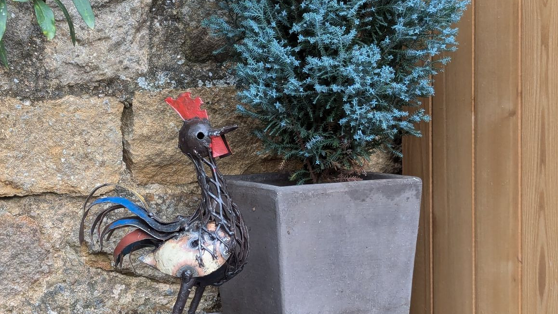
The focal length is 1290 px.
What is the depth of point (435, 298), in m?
1.339
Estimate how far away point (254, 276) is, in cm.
120.2
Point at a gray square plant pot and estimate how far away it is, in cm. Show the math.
Location: (324, 259)
Endpoints: (220, 290), (417, 232)
Size in pixels = sqrt((417 - 220)^2 + (290 - 232)^2) = 205 px
Actual size: about 18.9 cm
Distance = focal length * actual size / size in pixels = 1290 * 18.9 / 205 = 118.9 cm
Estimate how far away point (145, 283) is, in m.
1.319
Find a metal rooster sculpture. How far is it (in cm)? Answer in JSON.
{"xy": [181, 236], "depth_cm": 111.4}
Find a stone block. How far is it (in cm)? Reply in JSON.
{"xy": [23, 146], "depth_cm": 125.8}
